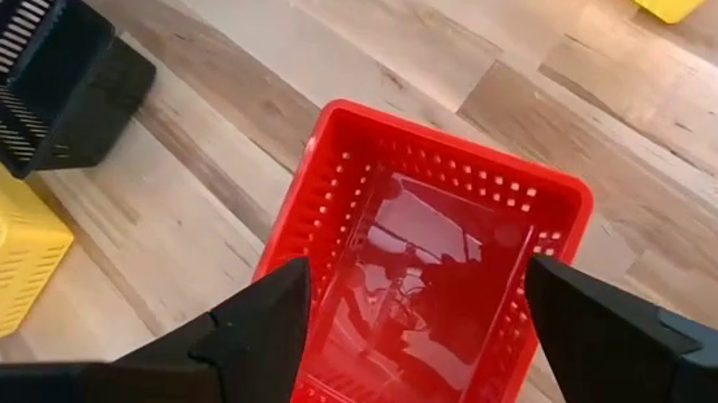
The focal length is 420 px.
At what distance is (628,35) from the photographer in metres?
0.210

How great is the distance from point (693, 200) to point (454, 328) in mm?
132

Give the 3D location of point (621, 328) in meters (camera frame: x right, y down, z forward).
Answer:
(0.044, 0.021, 0.067)

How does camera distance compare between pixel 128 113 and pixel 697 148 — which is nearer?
pixel 697 148

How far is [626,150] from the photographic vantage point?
204 millimetres

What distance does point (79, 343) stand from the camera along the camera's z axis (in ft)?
1.014

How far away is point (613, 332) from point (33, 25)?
1.481ft

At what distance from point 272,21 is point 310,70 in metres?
0.049

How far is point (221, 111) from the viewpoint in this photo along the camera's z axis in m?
0.292

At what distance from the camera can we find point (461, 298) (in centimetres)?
21.9

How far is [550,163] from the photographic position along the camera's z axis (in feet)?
0.708

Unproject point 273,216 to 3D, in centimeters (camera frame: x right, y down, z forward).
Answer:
(-5.3, 0.9, 26.8)

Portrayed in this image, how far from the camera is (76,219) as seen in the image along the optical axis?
325 mm

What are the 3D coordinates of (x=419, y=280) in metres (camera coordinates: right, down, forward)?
(0.033, 0.043, 0.227)

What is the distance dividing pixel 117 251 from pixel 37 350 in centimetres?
10.0

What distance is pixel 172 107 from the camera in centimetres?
30.7

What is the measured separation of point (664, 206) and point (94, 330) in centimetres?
36.4

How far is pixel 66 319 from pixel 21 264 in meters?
0.052

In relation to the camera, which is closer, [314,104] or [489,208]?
[489,208]

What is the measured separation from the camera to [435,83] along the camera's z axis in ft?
0.796

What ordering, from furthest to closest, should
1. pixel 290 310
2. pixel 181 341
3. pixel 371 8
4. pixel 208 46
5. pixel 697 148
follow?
pixel 208 46 > pixel 371 8 > pixel 697 148 > pixel 290 310 > pixel 181 341

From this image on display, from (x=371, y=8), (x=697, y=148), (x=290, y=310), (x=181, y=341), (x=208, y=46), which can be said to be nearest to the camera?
(x=181, y=341)

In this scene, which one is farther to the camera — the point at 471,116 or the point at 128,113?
the point at 128,113
